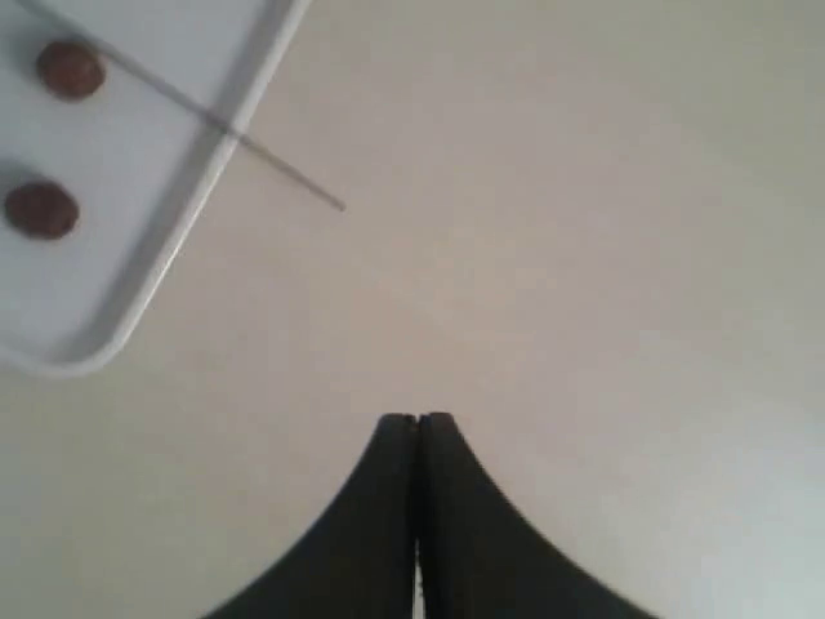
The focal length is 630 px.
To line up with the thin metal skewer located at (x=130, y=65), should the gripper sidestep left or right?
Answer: Left.
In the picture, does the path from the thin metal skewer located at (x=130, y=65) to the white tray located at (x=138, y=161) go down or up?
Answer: Down.
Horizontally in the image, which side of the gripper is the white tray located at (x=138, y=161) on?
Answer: Left.
